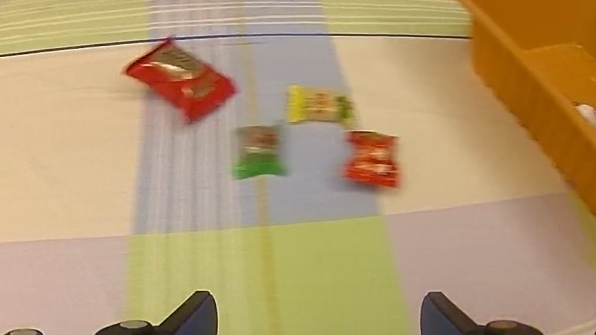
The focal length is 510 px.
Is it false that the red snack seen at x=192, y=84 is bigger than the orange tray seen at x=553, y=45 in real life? yes
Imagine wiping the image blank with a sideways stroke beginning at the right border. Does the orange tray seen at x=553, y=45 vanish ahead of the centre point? yes
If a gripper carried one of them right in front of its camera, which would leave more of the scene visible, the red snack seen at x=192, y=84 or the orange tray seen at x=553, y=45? the red snack
